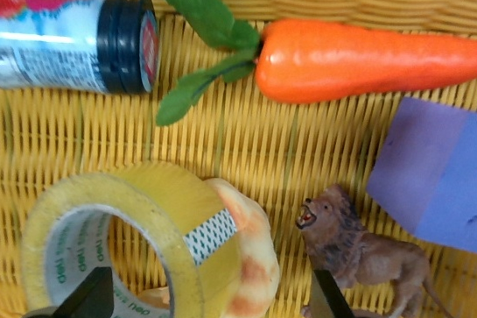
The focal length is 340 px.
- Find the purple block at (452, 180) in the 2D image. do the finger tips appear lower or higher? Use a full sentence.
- In the 2D image, the finger tips appear lower than the purple block at (452, 180).
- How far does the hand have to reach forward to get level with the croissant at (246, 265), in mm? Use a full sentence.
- The remaining forward travel before the fingers are even with the croissant at (246, 265) is 30 millimeters.
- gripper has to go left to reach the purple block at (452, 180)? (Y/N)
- N
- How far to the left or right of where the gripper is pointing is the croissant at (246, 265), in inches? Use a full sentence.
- In the left-right direction, the croissant at (246, 265) is displaced from the claw by 0.6 inches to the right.
